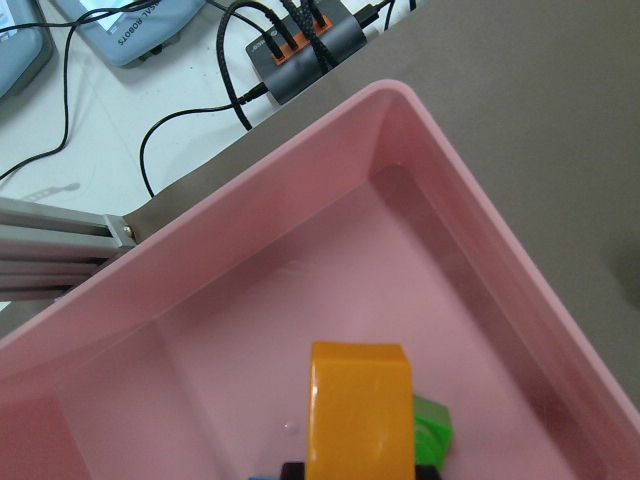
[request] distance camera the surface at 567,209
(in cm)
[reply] Around 27.0 cm
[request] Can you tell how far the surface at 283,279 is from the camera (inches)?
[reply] Around 12.0 in
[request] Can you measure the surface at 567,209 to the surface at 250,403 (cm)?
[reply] Around 23.0 cm
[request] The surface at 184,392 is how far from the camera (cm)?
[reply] Around 31.3 cm
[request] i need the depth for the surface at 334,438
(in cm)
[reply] Around 13.0 cm
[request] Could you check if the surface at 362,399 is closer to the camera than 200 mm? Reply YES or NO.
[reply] YES
